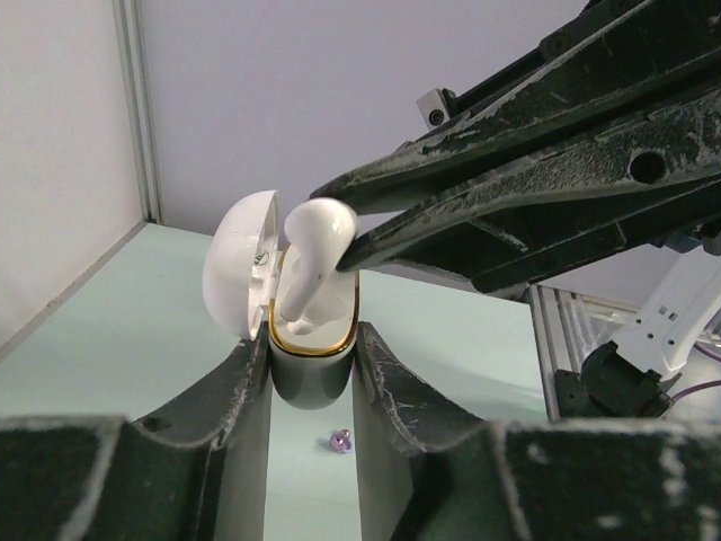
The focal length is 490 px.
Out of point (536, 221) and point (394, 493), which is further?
point (536, 221)

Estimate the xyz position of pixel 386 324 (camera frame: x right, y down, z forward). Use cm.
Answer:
(3.8, 8.2, 75.4)

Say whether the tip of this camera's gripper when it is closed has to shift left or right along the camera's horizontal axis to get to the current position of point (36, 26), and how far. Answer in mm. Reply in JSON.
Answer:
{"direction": "left", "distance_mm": 392}

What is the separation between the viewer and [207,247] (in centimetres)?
85.0

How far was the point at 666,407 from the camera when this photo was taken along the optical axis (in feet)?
1.779

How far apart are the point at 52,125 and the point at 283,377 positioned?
2.253 feet

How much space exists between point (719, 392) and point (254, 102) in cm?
82.5

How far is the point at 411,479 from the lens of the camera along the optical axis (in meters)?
0.053

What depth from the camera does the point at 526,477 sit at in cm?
3.3

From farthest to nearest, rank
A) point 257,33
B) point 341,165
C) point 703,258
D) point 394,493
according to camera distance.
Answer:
1. point 341,165
2. point 257,33
3. point 703,258
4. point 394,493

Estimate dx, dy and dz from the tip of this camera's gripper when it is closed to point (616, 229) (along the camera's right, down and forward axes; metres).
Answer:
(0.093, -0.032, 0.008)

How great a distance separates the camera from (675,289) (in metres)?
0.503

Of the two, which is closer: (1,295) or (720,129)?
(720,129)

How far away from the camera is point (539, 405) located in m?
0.668

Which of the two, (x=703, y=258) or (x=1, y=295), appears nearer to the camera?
(x=703, y=258)

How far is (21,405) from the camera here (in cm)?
54.5

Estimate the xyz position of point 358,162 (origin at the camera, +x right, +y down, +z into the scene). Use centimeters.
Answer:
(-0.5, -18.0, 81.3)

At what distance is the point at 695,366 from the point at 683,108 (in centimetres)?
79.6

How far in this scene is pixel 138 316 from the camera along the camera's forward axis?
2.262 feet

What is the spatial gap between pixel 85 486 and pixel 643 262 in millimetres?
934

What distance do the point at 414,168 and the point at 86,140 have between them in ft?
2.462

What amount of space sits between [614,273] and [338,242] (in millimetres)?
862

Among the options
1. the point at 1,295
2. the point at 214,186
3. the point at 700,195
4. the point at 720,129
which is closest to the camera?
the point at 720,129

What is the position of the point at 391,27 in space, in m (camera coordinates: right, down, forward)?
(0.042, -0.344, 0.690)

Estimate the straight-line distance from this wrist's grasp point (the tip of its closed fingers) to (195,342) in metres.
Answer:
0.567

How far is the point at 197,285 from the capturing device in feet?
2.506

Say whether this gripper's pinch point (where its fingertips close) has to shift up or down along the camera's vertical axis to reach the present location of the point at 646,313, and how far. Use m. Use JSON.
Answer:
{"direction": "down", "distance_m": 0.026}
